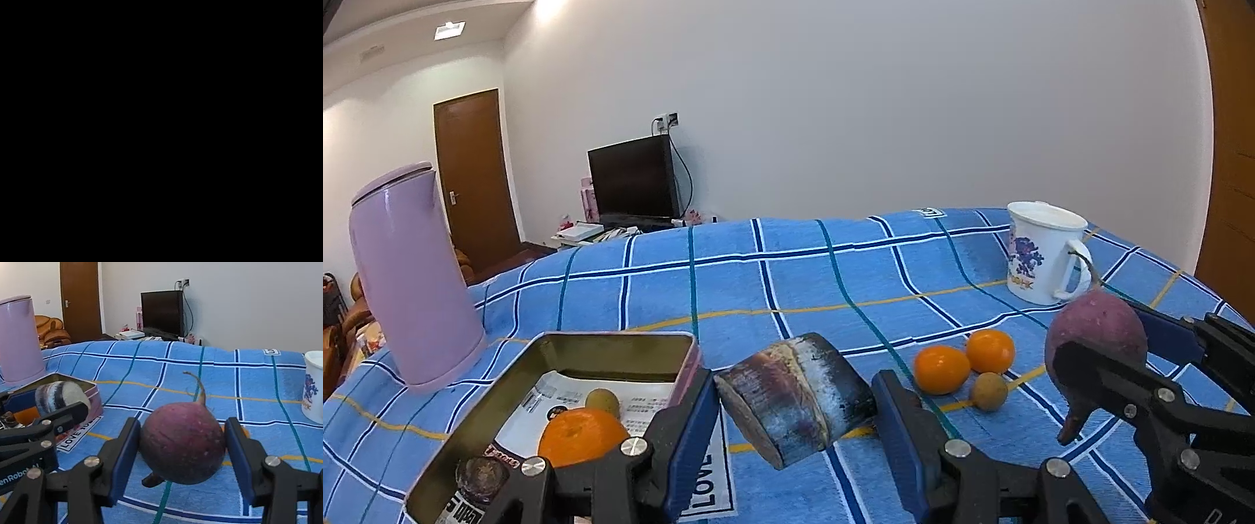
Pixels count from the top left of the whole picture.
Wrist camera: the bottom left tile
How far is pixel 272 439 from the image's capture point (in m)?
0.232

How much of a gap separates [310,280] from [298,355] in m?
0.944

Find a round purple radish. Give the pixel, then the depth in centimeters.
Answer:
[183,442], 9.8 centimeters

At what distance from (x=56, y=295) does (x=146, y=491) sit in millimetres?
4582

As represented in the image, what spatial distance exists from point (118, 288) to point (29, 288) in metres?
2.068

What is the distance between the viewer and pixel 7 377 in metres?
0.445

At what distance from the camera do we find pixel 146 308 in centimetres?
224.1

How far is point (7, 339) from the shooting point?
40.3cm

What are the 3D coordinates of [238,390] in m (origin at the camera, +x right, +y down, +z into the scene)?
(0.143, -0.002, 0.365)

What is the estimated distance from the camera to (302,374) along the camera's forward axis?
1.084 feet

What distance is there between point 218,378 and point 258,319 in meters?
1.144

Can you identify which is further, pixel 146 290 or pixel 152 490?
pixel 146 290

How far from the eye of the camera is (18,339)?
1.373 feet

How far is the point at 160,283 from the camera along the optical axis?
2.119 metres

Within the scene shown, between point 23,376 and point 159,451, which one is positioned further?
point 23,376

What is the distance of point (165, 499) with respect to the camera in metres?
0.182

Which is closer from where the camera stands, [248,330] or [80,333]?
[248,330]

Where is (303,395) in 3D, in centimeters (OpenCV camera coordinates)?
(22.9, 0.9, 27.6)
